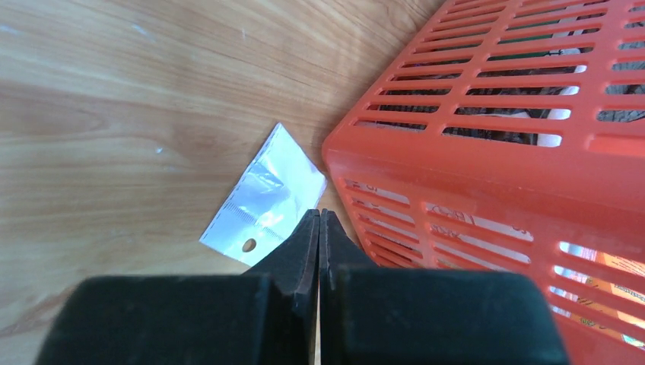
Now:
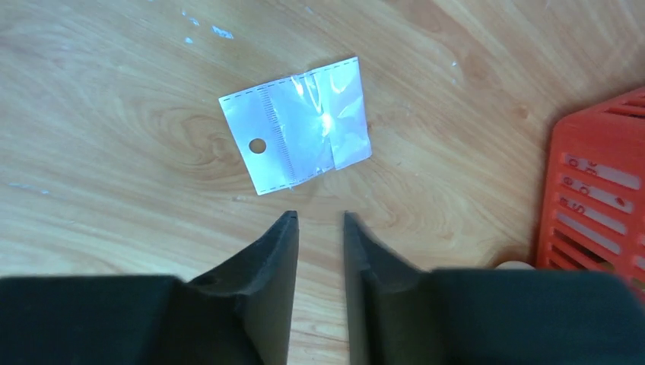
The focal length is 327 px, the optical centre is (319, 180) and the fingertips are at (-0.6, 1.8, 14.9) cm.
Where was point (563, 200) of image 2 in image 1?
[364, 215]
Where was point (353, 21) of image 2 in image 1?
out of view
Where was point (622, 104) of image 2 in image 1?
[367, 109]
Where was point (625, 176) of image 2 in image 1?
[396, 195]
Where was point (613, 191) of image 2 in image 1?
[393, 208]
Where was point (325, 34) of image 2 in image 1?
out of view
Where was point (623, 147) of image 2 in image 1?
[382, 168]
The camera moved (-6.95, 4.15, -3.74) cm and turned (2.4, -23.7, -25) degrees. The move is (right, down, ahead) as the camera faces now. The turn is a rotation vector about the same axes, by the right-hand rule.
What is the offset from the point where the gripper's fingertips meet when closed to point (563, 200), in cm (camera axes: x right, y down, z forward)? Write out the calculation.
Match in image 1: (364, 215)
Lens distortion: small
Without the rotation = (364, 215) rotated by (-2.4, 23.7, 25) degrees = (488, 285)
Parallax in y = 285 - 200 = 85 px
Pixels from centre = 285 - 180 = 105 px
Depth = (focal length * move down - pixels from centre * move ahead) / parallax = (327 * 4.15 - 105 * (-3.74)) / 85 = (1357.05 - (-392.7)) / 85 = 1749.75 / 85 = 20.6 cm
Right of the camera ~ 15.6 cm
Down from the camera ~ 1.3 cm
From the fingertips = (right, down, depth) - fingertips = (15.6, 1.3, 20.6) - (-0.6, 1.8, 14.9) = (16.2, -0.5, 5.7) cm
Between the fingers? no
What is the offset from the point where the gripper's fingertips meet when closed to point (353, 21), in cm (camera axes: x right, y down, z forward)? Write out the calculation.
Match in image 1: out of view, so can't triangulate
Depth ~ 14.5 cm
Right of the camera = (x - centre x) * depth / focal length = (353 - 319) * 14.5 / 327 = 1.5 cm
Down from the camera = (y - centre y) * depth / focal length = (21 - 180) * 14.5 / 327 = -7.1 cm
From the fingertips = (right, down, depth) - fingertips = (1.5, -7.1, 14.5) - (-0.6, 1.8, 14.9) = (2.1, -8.9, -0.4) cm
Between the fingers? no
